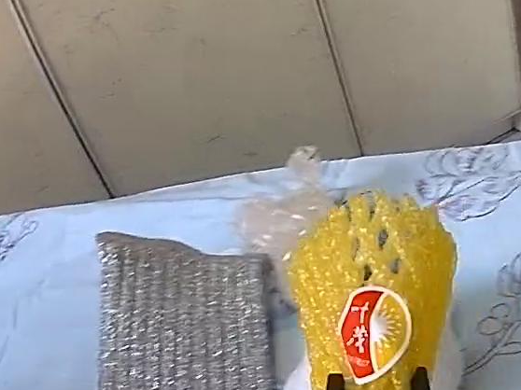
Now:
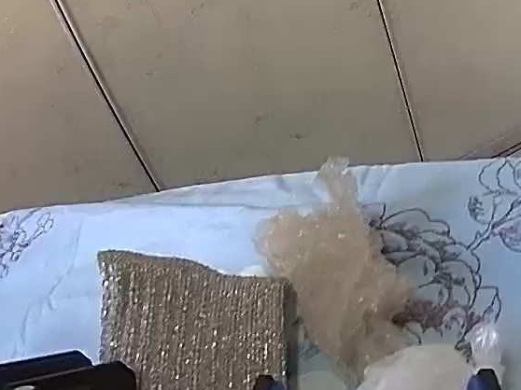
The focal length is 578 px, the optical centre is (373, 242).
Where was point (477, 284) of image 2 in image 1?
hidden
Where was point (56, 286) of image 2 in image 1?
[45, 279]
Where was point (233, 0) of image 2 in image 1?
[189, 24]
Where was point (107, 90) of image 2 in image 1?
[70, 112]
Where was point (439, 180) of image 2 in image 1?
[390, 168]
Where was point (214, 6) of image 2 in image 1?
[171, 30]
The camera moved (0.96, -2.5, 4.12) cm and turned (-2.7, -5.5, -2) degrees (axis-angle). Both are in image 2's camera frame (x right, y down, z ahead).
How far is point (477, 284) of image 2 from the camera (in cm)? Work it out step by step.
In image 1: hidden, so can't triangulate
Depth: about 23.4 cm
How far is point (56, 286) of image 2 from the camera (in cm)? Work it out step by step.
In image 1: (45, 279)
Lens distortion: too large to triangulate
Depth: about 31.4 cm
